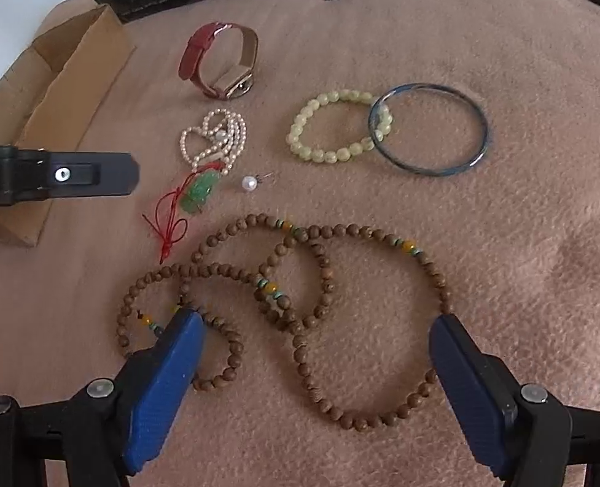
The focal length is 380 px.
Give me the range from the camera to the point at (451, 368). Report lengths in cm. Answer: 8.9 centimetres.
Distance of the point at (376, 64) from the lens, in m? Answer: 0.239 metres.
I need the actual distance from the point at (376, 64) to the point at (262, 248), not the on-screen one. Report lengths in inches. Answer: 6.0 inches.
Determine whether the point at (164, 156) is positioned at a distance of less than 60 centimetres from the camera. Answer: Yes.
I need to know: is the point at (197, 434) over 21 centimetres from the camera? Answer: No.
